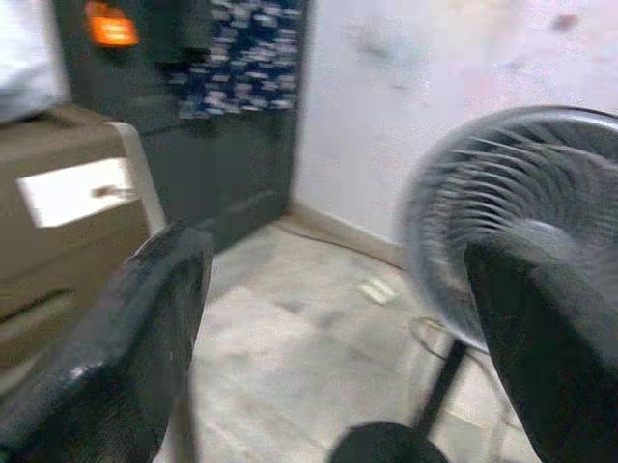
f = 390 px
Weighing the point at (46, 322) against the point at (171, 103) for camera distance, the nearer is the point at (46, 322).
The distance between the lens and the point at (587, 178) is thirty-four centimetres.
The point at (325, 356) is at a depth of one hundred four centimetres.
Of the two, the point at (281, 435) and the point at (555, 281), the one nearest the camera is the point at (555, 281).
